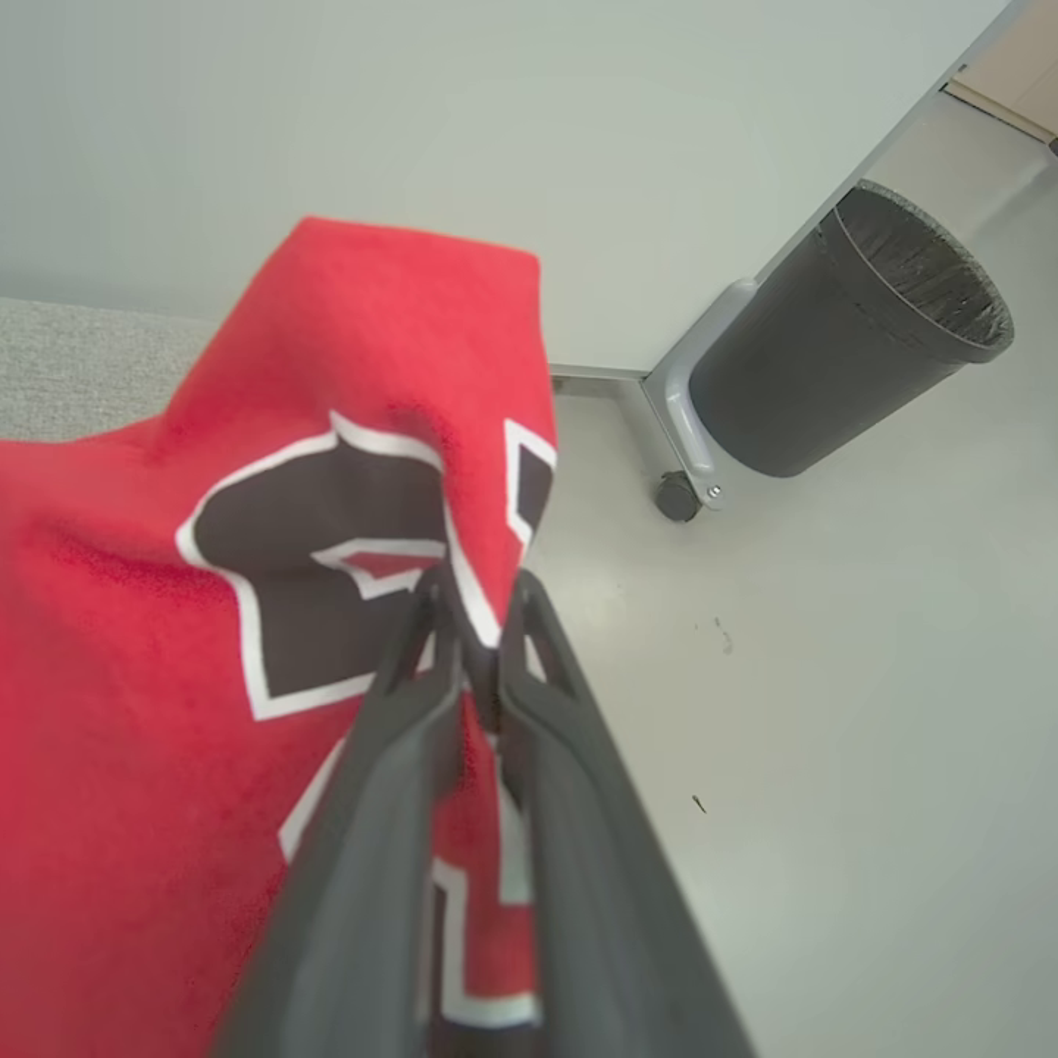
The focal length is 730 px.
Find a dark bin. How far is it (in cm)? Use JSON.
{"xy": [873, 310], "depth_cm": 81.5}
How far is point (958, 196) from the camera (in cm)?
217.7
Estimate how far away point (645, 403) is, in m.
1.046
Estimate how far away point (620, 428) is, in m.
1.025
